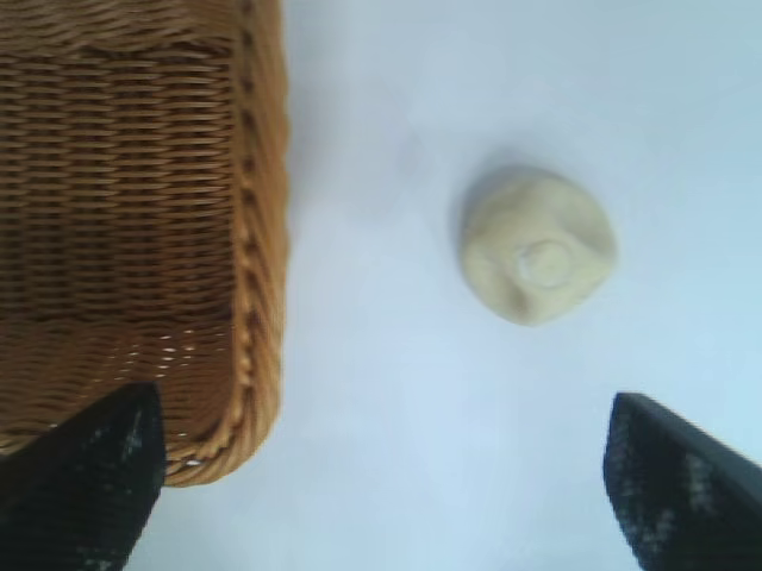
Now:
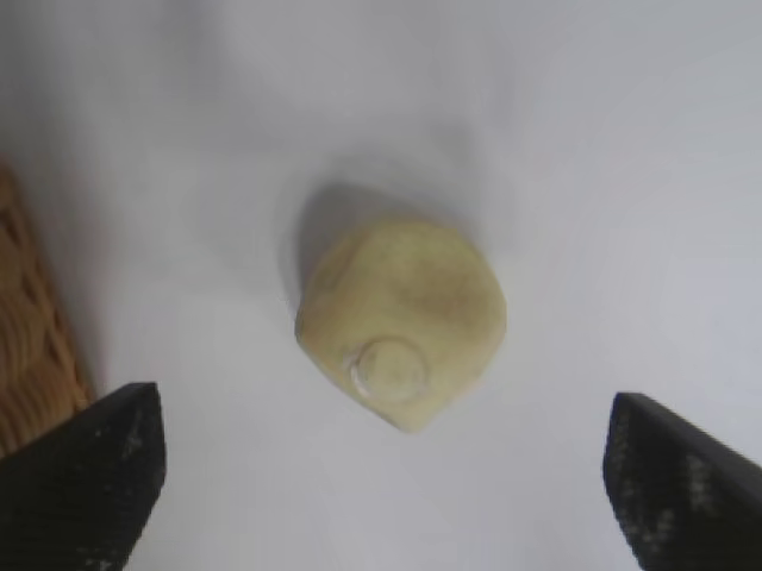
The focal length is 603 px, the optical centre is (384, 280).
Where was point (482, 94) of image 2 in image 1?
[622, 92]
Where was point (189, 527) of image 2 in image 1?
[317, 381]
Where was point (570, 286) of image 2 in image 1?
[655, 239]
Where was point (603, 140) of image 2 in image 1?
[698, 140]
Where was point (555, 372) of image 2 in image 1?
[630, 303]
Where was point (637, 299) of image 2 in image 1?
[700, 257]
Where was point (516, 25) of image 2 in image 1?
[655, 52]
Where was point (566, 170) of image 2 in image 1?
[669, 156]
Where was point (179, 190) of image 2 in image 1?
[389, 117]
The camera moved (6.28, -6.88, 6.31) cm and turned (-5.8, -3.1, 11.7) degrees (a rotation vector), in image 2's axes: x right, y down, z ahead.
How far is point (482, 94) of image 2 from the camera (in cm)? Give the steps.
In image 1: (622, 92)
Lens distortion: small
Corrected for the turn = (622, 92) rotated by (5.8, 3.1, -11.7) degrees = (619, -34)
Shift in x = 619 - 482 = 137 px
Pixels from centre = 619 - 384 = 235 px
Depth = (focal length × move right - pixels from centre × move ahead) / shift = (603 × 6.28 - 235 × 6.31) / 137 = (3786.84 - 1482.85) / 137 = 2303.99 / 137 = 16.8 cm
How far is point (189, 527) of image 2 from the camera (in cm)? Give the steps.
In image 1: (317, 381)
Lens distortion: small
Corrected for the turn = (317, 381) rotated by (5.8, 3.1, -11.7) degrees = (366, 327)
Shift in y = 327 - 527 = -200 px
Pixels from centre = 327 - 280 = 47 px
Depth = (focal length × move down - pixels from centre × move ahead) / shift = (603 × (-6.88) - 47 × 6.31) / (-200) = (-4148.64 - 296.57) / (-200) = -4445.21 / (-200) = 22.2 cm
